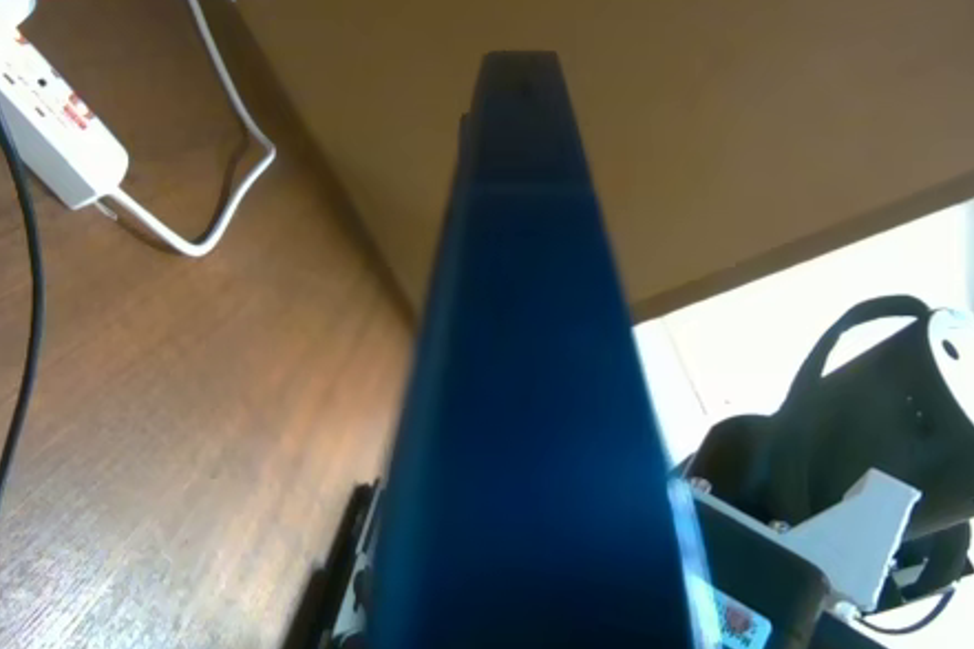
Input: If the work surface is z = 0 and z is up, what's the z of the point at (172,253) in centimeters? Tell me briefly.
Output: It's 0.0 cm up.
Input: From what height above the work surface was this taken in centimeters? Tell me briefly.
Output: The camera is at 32.9 cm.
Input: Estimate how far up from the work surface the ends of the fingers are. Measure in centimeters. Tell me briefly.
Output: I'd estimate 29.5 cm.
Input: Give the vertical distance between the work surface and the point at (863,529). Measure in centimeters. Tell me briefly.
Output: Its height is 34.5 cm.
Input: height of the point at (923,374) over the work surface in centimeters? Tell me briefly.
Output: Its height is 38.1 cm.
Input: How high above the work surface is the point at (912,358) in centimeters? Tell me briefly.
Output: Its height is 38.1 cm.
